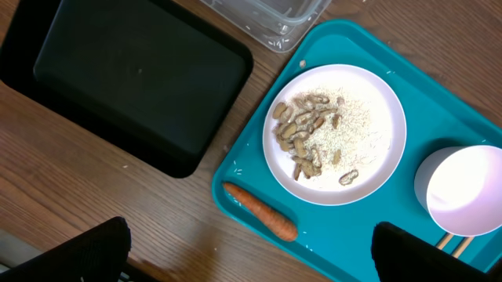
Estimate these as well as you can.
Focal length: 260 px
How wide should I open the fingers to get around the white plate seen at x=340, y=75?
0.187 meters
